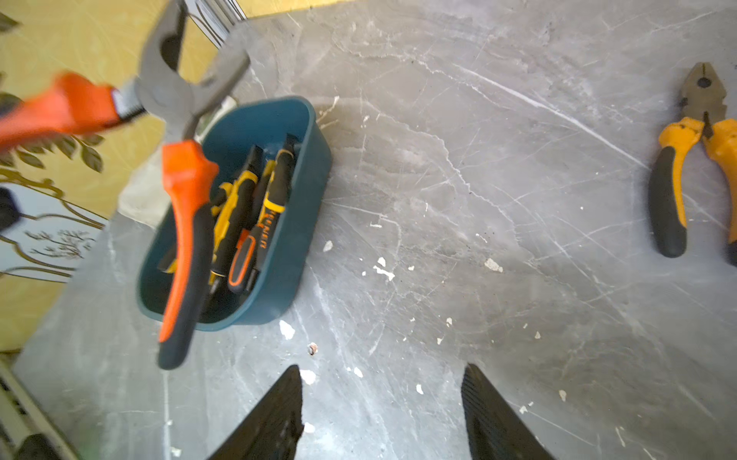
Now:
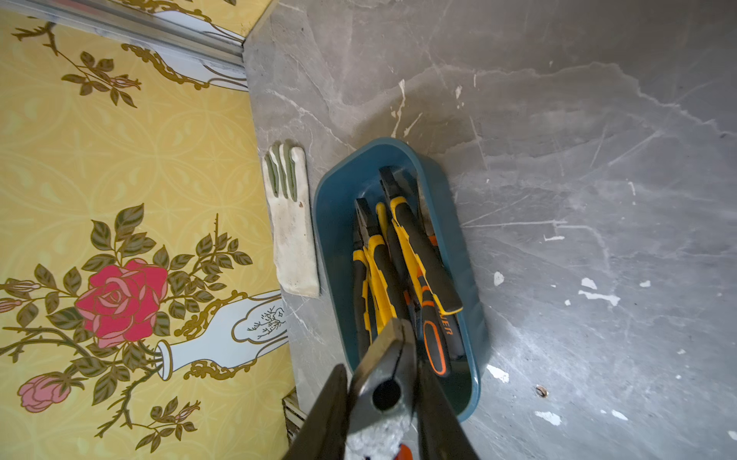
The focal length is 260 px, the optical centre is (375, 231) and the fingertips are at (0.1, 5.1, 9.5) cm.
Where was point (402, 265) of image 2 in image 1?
[259, 203]
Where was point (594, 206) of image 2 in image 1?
[405, 211]
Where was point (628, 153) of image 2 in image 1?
[432, 186]
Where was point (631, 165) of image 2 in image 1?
[430, 193]
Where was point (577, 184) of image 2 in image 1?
[402, 195]
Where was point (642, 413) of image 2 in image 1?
[373, 371]
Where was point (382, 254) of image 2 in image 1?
[247, 188]
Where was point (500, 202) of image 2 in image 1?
[356, 192]
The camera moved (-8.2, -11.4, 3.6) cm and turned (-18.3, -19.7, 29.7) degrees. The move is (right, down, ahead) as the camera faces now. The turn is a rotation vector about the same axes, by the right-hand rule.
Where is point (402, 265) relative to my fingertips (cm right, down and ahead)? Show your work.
Same point in image 1: (259, 203)
Lens distortion: small
Without the rotation = (259, 203) rotated by (18.3, 19.7, -29.7) degrees = (330, 162)
Parallax in y = 162 − 265 = -103 px
Pixels from centre = 162 − 231 = -69 px
Depth = (focal length × move down − pixels from centre × move ahead) / parallax = (260 × (-11.4) − (-69) × 3.6) / (-103) = (-2964 − (-248.4)) / (-103) = -2715.6 / (-103) = 26.4 cm
Right of the camera ≈ 2.7 cm
Down from the camera ≈ 3.2 cm
Offset = (right, down, depth) − fingertips = (2.7, 3.2, 26.4) − (0.1, 5.1, 9.5) = (2.6, -1.9, 16.9) cm
Would the fingertips close on that exact spot? no
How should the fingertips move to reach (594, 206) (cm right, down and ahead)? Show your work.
Same point in image 1: (405, 211)
Lens distortion: small
Without the rotation = (405, 211) rotated by (18.3, 19.7, -29.7) degrees = (466, 77)
Parallax in y = 77 − 206 = -129 px
Pixels from centre = 77 − 231 = -154 px
Depth = (focal length × move down − pixels from centre × move ahead) / parallax = (260 × (-11.4) − (-154) × 3.6) / (-129) = (-2964 − (-554.4)) / (-129) = -2409.6 / (-129) = 18.7 cm
Right of the camera = (x − centre x) × depth / focal length = (594 − 375) × 18.7 / 260 = 15.8 cm
Down from the camera = (y − centre y) × depth / focal length = (206 − 231) × 18.7 / 260 = -1.8 cm
Offset = (right, down, depth) − fingertips = (15.8, -1.8, 18.7) − (0.1, 5.1, 9.5) = (15.7, -6.9, 9.2) cm
Would the fingertips close on that exact spot? no
